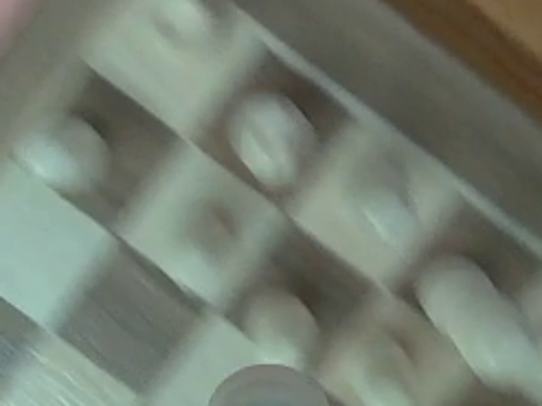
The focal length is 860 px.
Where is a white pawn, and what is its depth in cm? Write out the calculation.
Location: (66, 154)
Edges: (43, 184), (98, 130)
Span in pixels = √((98 - 43)² + (184 - 130)²) = 77 px
Physical span ≈ 1.9 cm
Depth = focal length · physical span / span in pixels = 860 · 1.9 / 77 = 21.2 cm
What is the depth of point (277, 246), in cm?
21.4
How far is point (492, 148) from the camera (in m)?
0.211
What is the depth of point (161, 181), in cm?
21.3
